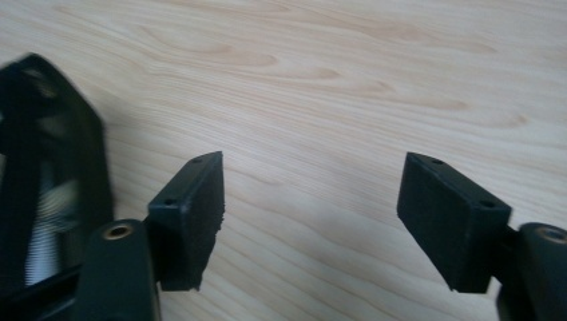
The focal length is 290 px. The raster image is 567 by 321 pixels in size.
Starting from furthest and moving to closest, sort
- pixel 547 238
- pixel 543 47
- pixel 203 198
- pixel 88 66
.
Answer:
pixel 88 66
pixel 543 47
pixel 203 198
pixel 547 238

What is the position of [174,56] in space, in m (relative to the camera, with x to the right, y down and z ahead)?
(-0.089, -0.085, 0.239)

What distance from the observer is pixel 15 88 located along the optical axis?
0.483 feet

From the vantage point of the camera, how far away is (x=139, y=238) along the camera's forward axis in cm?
6.4

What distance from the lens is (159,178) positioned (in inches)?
7.08

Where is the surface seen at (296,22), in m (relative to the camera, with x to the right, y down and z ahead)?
(0.011, -0.117, 0.246)

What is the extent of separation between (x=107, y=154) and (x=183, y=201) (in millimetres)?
153

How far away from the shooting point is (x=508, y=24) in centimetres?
21.7

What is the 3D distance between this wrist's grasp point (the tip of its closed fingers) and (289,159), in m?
0.065

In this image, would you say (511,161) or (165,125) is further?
(165,125)

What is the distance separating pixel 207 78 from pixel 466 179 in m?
0.190

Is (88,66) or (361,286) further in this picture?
(88,66)

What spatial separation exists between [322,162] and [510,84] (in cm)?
13.5

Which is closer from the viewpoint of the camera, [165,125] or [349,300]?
[349,300]

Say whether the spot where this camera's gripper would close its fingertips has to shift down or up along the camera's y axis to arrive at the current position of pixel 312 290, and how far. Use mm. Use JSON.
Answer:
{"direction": "down", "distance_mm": 56}

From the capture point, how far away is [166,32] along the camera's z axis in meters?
0.257

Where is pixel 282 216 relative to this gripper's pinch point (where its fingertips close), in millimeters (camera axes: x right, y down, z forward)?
(-9, 24, 47)

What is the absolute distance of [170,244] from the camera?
0.235 ft

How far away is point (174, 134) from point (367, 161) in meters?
0.127

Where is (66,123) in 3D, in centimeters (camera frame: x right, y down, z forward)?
(-11.5, -1.9, 15.2)

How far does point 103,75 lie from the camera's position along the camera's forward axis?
237mm

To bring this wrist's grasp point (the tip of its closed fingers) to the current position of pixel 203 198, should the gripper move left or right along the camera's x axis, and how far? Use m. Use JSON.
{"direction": "left", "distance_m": 0.032}

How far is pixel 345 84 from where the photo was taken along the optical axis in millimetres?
203

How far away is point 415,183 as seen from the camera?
94 mm

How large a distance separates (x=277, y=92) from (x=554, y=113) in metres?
0.172

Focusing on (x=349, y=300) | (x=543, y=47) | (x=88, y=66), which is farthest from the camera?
(x=88, y=66)

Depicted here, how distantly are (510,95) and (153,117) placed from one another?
0.239m
